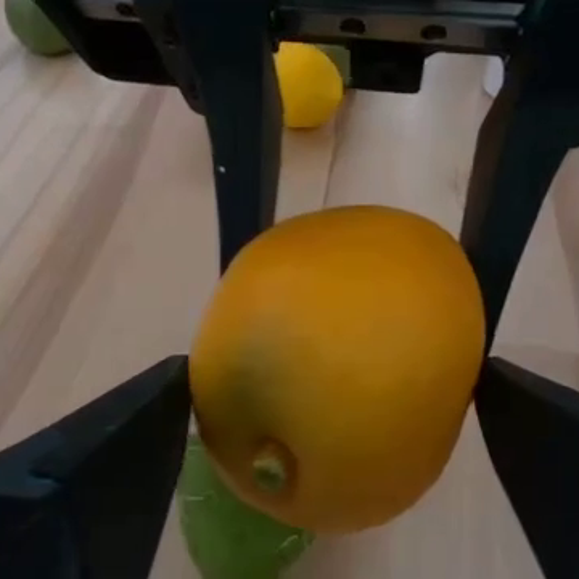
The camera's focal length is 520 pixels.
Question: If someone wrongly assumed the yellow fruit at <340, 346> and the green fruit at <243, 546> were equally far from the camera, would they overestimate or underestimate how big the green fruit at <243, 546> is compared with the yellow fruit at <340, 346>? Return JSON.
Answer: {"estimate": "underestimate"}

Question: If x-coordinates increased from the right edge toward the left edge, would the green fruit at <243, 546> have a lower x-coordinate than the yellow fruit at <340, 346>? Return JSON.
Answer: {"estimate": "no"}

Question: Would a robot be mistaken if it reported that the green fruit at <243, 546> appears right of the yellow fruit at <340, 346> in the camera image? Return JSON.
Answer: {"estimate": "yes"}

